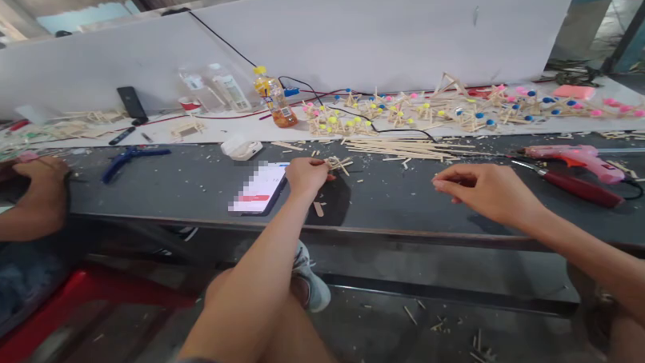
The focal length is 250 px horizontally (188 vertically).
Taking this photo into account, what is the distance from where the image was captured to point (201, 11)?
0.655 metres

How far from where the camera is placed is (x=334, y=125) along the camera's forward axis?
24.55 inches

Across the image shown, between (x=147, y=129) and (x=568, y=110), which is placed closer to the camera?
(x=568, y=110)

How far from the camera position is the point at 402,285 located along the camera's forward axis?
2.529 ft

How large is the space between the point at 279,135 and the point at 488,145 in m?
0.518

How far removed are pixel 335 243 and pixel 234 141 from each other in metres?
0.801

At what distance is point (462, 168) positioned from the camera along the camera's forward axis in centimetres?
31.1

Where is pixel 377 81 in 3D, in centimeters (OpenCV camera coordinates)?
(17.9, -43.1, 74.7)

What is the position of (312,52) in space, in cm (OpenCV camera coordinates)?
(-3.6, -52.6, 70.2)

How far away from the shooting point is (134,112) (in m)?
1.197

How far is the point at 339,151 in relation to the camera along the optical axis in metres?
0.588

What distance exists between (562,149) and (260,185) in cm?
57.0

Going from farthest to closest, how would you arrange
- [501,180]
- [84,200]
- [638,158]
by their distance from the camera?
[84,200] → [638,158] → [501,180]

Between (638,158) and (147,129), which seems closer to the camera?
(638,158)

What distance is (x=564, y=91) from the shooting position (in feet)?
1.727

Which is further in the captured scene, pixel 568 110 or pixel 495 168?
pixel 568 110

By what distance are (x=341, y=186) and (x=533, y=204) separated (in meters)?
0.307

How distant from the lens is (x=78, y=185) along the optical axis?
79.3 centimetres

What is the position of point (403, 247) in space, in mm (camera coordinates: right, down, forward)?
(345, 358, 1145)

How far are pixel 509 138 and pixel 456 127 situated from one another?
0.110m

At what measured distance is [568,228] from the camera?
0.769 feet

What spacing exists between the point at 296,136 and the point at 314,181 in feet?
1.032

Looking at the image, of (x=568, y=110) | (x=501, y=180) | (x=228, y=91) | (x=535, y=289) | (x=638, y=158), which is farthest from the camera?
(x=535, y=289)
